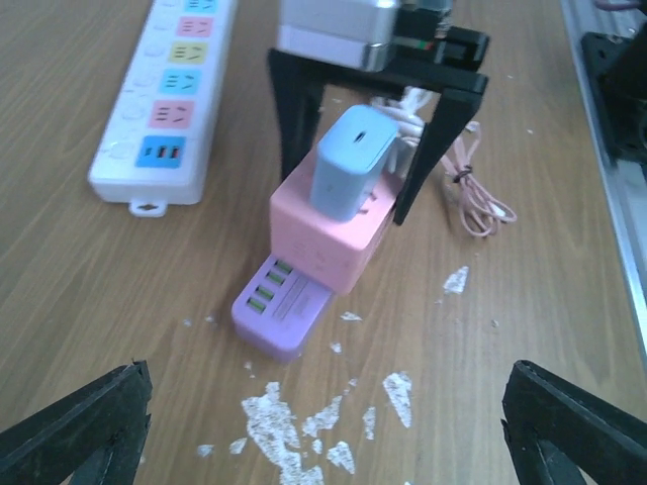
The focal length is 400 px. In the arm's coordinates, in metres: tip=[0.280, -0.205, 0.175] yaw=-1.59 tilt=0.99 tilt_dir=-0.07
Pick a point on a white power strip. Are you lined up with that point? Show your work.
White power strip: at (152, 159)
Where the gripper would land, going straight down: (309, 447)
Error right in the picture ≈ -0.122 m
Error up in the picture ≈ 0.197 m
Picture right, in the arm's axes = (cos(yaw), sin(yaw)) = (cos(-1.59), sin(-1.59)) = (-0.019, -1.000)
Picture up, in the arm's axes = (-sin(yaw), cos(yaw)) = (1.000, -0.019)
Move = error right · picture right + error up · picture up = -0.122 · (-0.019, -1.000) + 0.197 · (1.000, -0.019) = (0.199, 0.118) m
Target = tip + move = (0.280, -0.205) + (0.199, 0.118) = (0.479, -0.087) m
Length of the move = √(0.199² + 0.118²) = 0.231 m
Lined up (within 0.02 m)? 0.231 ≥ 0.02, so no
